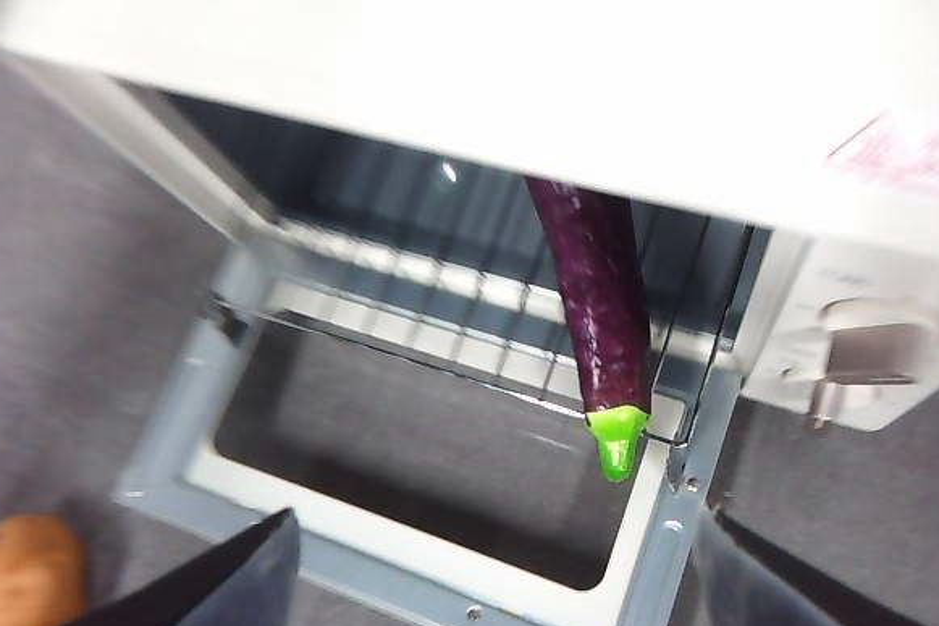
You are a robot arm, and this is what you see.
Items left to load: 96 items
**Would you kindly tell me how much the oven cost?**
Sorry, I can't tell from the photo.

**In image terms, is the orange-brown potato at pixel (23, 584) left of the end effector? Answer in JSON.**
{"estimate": true}

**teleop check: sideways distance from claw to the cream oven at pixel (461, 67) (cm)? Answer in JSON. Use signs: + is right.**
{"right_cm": -1.3}

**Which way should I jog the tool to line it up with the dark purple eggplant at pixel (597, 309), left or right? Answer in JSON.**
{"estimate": "right"}

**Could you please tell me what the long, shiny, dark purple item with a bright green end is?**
An eggplant.

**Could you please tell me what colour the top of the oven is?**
The top of the oven is white.

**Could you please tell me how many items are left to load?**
96 items.

